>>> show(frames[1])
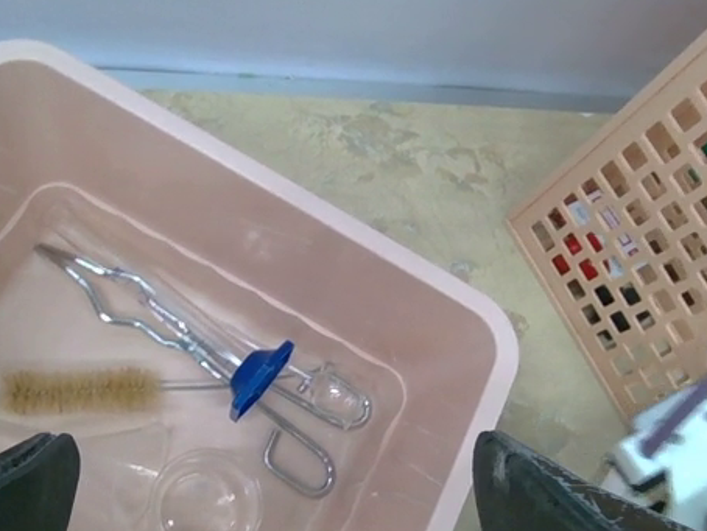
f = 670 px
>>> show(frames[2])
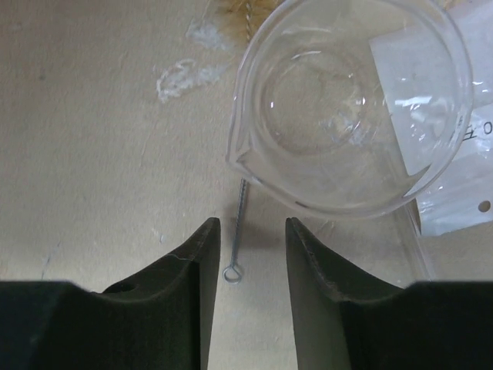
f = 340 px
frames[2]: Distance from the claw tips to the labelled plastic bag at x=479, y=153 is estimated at 11 centimeters.
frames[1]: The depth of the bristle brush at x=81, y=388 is 40 centimeters.
